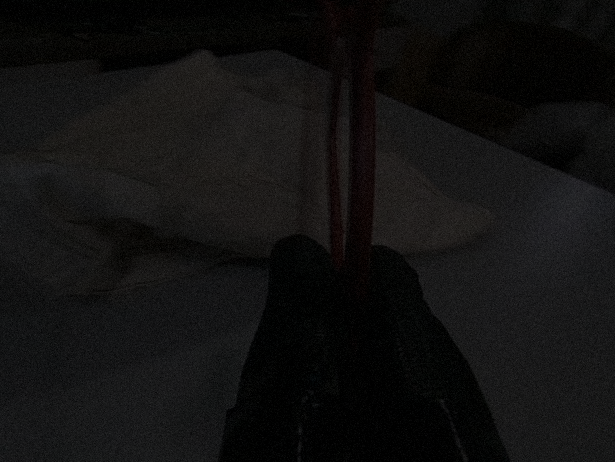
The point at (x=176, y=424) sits 9.6 inches from the camera.
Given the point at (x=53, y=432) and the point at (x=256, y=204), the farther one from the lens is the point at (x=256, y=204).
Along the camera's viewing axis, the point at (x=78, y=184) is 9.3 inches out.
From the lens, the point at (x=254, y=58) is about 31.9 inches away.
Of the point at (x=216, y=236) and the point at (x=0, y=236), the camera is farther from the point at (x=216, y=236).
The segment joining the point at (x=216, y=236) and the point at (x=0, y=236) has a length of 4.8 inches.
